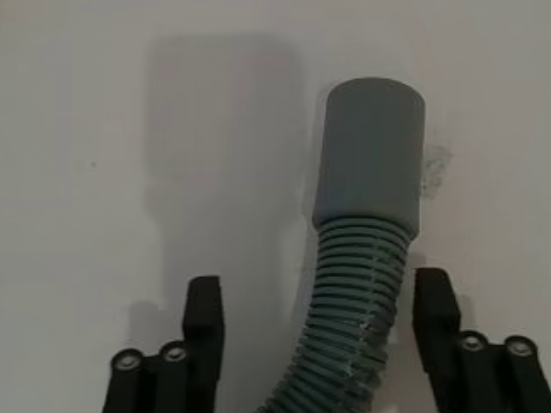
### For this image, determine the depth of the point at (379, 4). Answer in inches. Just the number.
8.9

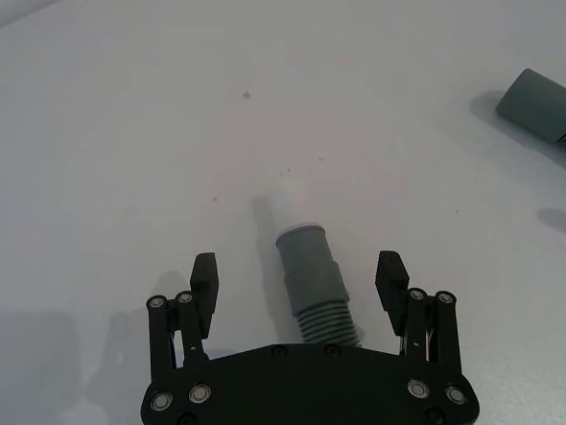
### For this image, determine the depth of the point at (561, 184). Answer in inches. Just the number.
8.1

